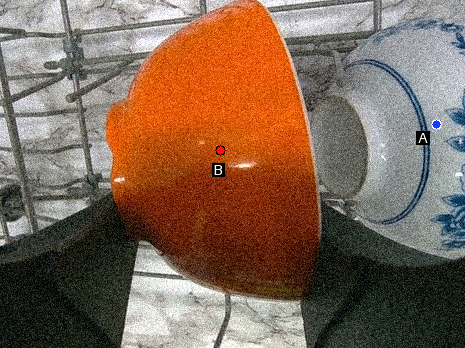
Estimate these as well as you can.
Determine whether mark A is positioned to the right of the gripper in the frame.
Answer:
yes
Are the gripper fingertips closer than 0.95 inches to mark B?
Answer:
no
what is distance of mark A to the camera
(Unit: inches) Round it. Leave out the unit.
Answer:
5
